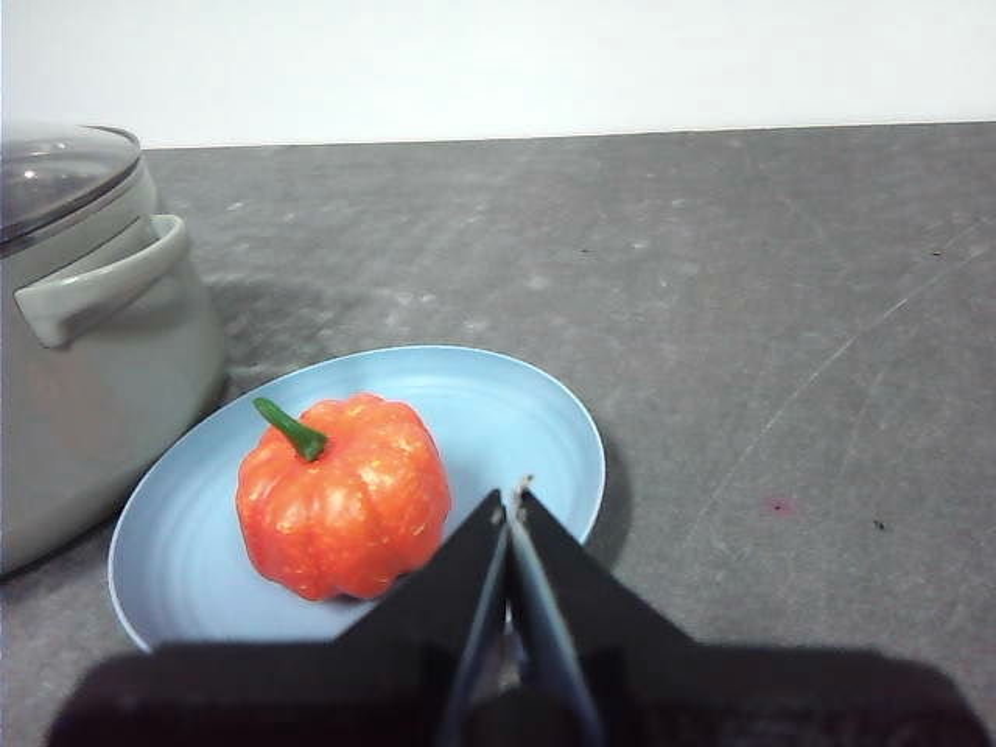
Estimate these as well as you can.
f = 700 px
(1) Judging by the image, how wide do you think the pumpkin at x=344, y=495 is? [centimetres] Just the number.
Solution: 7.4
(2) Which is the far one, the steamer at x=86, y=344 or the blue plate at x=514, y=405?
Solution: blue plate
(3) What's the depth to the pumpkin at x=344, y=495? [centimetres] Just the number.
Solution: 24.3
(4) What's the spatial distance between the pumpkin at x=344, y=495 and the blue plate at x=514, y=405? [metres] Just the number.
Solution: 0.123
